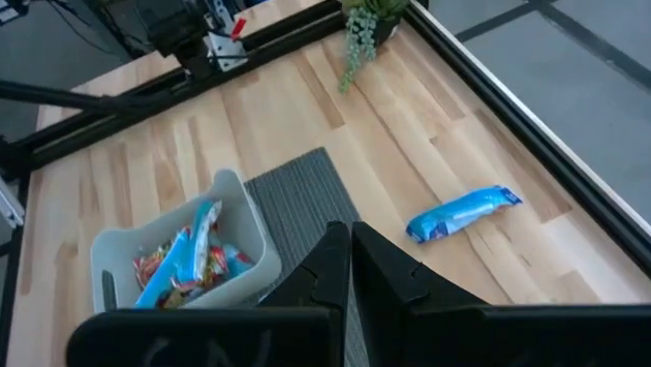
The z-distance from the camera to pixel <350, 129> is 19.6 inches.
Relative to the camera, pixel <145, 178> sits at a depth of 21.1 inches.
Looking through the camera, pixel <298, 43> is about 23.7 inches away.
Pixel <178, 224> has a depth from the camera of 17.0 inches.
